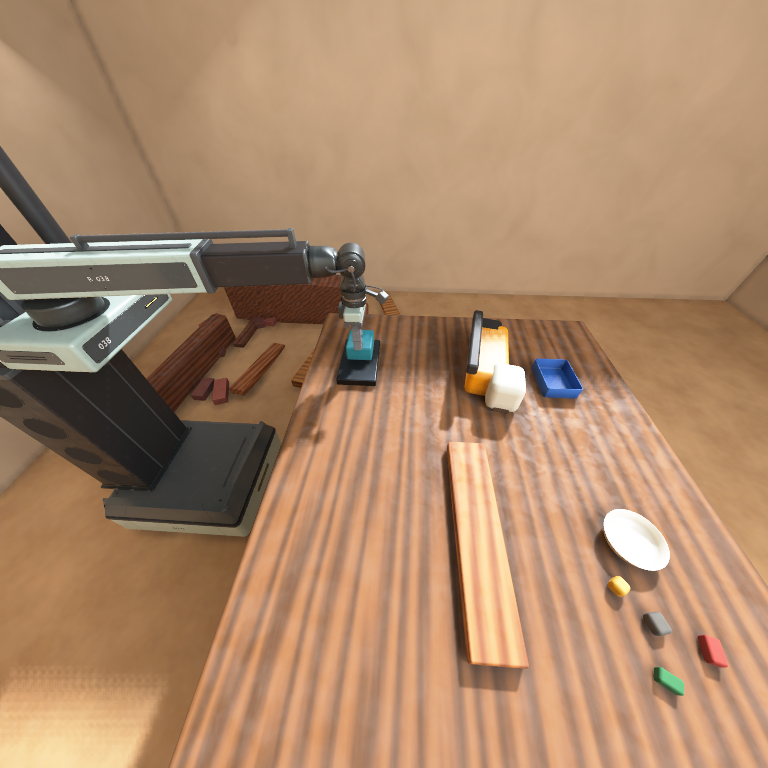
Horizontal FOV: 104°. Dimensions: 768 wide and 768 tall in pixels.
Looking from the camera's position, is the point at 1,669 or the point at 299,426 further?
the point at 1,669

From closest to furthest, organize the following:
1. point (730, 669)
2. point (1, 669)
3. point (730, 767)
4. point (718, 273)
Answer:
point (730, 767), point (730, 669), point (1, 669), point (718, 273)

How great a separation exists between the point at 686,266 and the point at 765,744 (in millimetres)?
3280

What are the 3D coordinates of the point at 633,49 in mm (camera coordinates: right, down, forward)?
(1414, -1895, 1678)

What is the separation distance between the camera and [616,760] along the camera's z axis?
0.408m

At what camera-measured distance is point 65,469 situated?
1.563 metres

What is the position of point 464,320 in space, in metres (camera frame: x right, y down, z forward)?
(0.310, -0.244, 1.140)

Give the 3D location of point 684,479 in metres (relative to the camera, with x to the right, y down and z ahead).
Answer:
(0.700, 0.223, 0.690)

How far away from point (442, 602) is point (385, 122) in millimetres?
2572

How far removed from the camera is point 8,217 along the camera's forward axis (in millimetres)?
1457

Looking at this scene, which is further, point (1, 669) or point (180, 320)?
point (180, 320)

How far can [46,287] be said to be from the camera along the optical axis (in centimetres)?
66.9

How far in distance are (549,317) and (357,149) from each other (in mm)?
1979

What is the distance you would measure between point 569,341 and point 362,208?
1.978 meters

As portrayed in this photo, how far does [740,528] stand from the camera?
1.349 m

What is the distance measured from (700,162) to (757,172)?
41.6 centimetres

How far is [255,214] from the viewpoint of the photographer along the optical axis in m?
2.429

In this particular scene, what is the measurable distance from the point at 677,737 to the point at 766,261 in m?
3.671

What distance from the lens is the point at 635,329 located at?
2.403 meters

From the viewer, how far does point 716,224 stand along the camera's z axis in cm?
227.5

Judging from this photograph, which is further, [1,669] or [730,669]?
[1,669]

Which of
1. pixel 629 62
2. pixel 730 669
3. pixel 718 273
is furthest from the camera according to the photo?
pixel 718 273

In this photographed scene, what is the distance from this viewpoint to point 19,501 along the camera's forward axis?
1.446 meters
